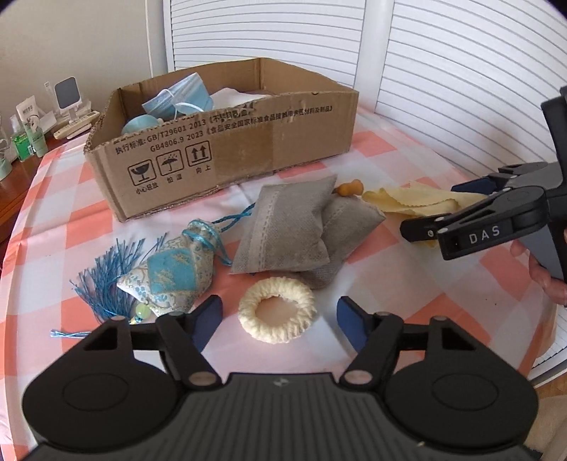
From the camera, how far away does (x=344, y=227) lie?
0.18m

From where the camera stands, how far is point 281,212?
0.17 meters

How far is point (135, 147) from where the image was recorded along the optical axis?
0.17 metres

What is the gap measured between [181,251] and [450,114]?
1.461 feet

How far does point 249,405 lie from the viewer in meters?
0.05

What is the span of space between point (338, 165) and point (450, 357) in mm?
241

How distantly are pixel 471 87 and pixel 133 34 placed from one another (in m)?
0.99

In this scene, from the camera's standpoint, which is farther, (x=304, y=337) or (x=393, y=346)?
(x=304, y=337)

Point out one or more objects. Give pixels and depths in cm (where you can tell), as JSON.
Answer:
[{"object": "cardboard box", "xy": [247, 149], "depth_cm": 21.6}, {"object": "cream woven ring", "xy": [277, 309]}, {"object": "checked worktop", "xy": [407, 283], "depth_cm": 17.3}, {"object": "blue tasselled sachet", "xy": [170, 277], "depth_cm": 14.4}]

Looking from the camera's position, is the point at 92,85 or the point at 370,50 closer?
the point at 370,50

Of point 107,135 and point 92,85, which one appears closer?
point 107,135

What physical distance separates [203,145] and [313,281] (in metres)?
0.13

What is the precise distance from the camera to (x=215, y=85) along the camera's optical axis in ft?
1.22

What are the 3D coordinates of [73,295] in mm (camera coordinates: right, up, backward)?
(-160, -44, -155)

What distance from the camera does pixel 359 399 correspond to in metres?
0.05

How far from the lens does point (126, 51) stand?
2.059 ft

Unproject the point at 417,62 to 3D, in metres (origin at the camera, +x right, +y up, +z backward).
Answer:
(0.228, 0.291, -0.320)

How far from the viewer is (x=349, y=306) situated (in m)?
0.12
